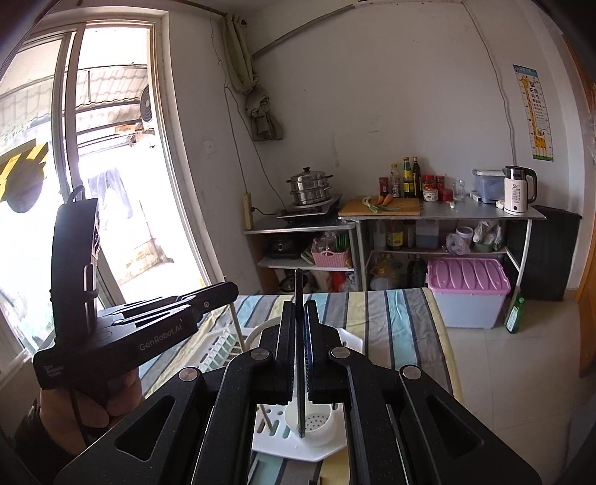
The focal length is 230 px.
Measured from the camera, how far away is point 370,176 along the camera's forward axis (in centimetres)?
143.7

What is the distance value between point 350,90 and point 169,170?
1263mm

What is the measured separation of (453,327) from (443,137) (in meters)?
1.176

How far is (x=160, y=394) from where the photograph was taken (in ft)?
0.175

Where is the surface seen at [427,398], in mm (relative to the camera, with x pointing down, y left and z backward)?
(45, -40, -51)

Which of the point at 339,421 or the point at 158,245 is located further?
the point at 158,245

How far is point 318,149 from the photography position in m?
1.524

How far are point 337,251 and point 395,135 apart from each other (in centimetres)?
85.3

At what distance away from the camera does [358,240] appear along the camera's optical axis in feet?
3.955

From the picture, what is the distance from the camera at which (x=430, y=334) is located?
39.8 centimetres

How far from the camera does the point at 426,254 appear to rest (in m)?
1.304

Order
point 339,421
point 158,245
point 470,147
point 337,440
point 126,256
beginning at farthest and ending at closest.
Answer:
point 158,245
point 126,256
point 470,147
point 339,421
point 337,440

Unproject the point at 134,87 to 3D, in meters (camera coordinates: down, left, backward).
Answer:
(-1.911, 1.909, -1.661)

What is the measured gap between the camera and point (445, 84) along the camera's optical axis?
0.926m

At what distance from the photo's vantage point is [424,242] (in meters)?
1.312

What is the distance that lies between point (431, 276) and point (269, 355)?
1.358m

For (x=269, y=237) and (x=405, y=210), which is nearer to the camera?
(x=405, y=210)

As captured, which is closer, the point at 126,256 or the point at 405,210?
the point at 405,210

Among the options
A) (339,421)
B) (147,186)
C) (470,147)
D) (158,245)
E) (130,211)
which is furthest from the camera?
(158,245)

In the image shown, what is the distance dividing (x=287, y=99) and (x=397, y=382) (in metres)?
1.800

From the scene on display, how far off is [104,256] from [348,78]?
176.8 cm

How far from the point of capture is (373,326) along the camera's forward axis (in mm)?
472

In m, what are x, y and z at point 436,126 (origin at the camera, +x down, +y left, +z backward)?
(-0.779, -0.883, -1.093)
